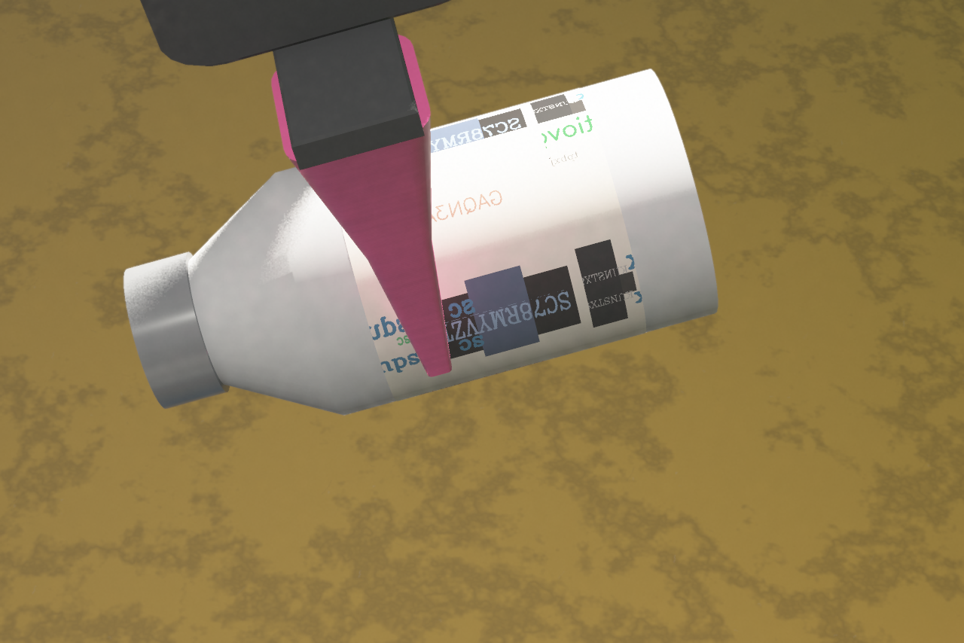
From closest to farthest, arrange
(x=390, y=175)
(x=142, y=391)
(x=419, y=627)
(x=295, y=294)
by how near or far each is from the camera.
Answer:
(x=390, y=175), (x=295, y=294), (x=419, y=627), (x=142, y=391)

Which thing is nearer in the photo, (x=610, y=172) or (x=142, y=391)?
(x=610, y=172)

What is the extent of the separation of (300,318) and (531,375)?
160.9cm

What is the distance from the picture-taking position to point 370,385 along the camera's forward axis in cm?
39.0

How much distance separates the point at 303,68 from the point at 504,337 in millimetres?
91

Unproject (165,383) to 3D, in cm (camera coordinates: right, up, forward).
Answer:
(-6.3, -1.2, 39.4)

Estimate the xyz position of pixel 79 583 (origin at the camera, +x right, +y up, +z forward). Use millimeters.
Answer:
(-364, -237, 1778)

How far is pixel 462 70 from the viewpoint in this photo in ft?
7.643

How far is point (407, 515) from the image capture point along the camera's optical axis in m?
1.851

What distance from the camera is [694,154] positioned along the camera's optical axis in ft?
7.349

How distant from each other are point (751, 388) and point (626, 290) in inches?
63.88

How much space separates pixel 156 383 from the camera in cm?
39.4

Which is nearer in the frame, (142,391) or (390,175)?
(390,175)

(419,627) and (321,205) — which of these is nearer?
(321,205)

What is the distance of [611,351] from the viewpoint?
2.014 meters

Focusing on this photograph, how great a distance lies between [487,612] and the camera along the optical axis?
177.6 cm

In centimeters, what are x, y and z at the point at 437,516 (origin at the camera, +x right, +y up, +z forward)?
(-4.1, -18.4, 185.1)

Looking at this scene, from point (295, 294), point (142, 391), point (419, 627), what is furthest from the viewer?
point (142, 391)

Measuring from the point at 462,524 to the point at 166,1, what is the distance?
1.559m

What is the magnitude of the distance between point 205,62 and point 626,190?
0.320ft

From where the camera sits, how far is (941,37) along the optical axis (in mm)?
2419

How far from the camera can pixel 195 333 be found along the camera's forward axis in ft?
1.280
